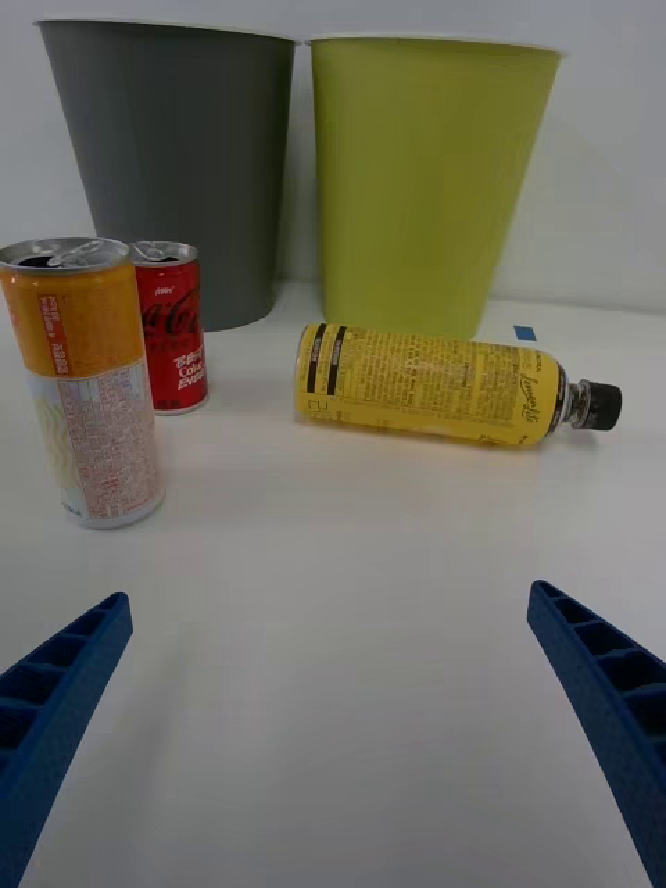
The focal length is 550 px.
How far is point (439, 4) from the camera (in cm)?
50.0
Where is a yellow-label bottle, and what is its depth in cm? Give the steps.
Position in the image: (436, 385)
Edge pixels: (296, 371), (619, 410)
Span in pixels = √((619 − 296)² + (410 − 371)²) = 325 px
Real span ≈ 20.5 cm
Depth = focal length × real span / span in pixels = 550 × 20.5 / 325 = 34.7 cm
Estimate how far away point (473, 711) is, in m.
0.208
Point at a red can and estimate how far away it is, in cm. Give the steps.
Position in the image: (175, 326)
Edge pixels: (163, 242), (187, 410)
Span in pixels = √((187 − 163)² + (410 − 242)²) = 170 px
Real span ≈ 11.0 cm
Depth = focal length × real span / span in pixels = 550 × 11.0 / 170 = 35.6 cm
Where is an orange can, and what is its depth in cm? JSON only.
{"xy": [86, 382], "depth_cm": 23.1}
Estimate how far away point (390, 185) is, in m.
0.415
